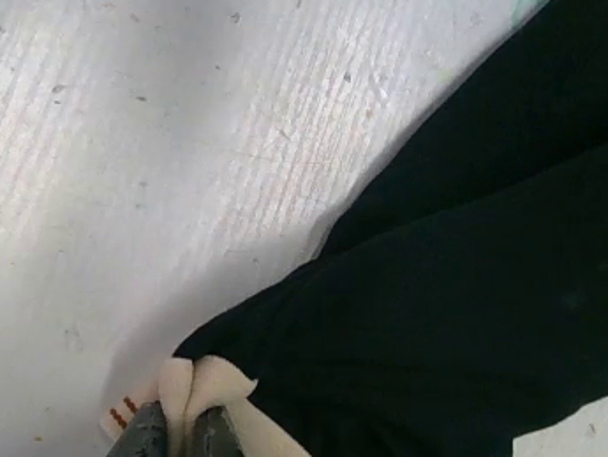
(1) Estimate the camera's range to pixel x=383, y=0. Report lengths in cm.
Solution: 17.7
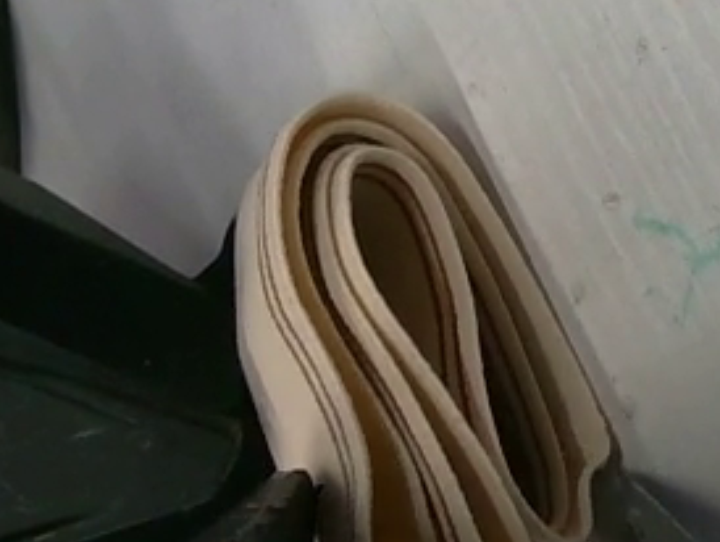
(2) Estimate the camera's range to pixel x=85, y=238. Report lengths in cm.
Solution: 20.1
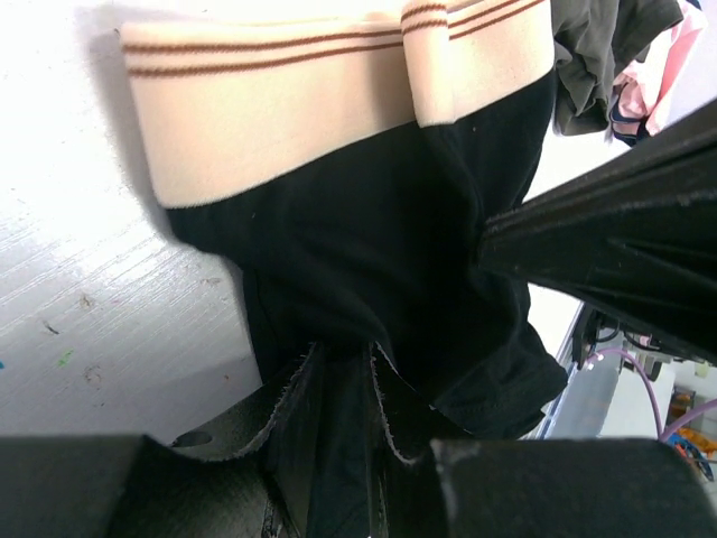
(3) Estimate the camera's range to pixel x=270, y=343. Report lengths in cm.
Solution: 13.0
